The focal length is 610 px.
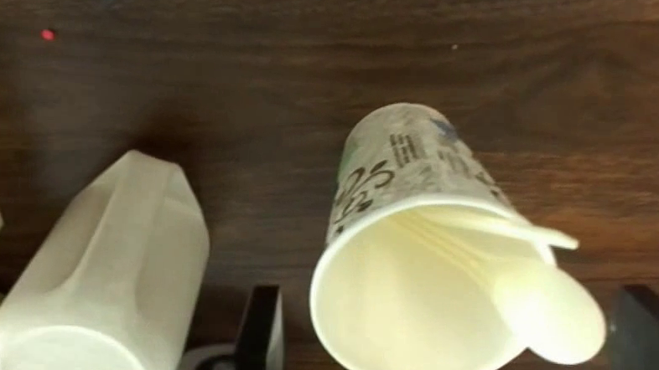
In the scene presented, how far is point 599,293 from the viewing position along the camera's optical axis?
36.8 cm

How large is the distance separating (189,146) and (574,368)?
0.943 ft

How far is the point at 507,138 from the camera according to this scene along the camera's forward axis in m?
0.32

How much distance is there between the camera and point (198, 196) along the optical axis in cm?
33.8

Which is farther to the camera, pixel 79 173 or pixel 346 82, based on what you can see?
pixel 79 173

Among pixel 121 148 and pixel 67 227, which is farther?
pixel 121 148

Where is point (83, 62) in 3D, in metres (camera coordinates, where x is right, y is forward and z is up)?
(-0.118, 0.301, 0.059)

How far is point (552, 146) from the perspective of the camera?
1.050ft

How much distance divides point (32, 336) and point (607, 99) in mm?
282

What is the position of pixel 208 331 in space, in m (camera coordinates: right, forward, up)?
(-0.078, 0.389, -0.095)

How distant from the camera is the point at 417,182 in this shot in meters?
0.20

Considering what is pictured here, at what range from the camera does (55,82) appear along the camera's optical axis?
0.31 meters

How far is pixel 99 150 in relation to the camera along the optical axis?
325 millimetres

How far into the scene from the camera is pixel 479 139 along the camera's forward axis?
318mm

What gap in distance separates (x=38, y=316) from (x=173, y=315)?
5.5 cm

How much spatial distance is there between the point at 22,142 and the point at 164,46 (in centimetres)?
9.6

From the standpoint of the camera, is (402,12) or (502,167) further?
(502,167)

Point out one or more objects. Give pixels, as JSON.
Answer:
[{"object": "spoon", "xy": [551, 315]}]
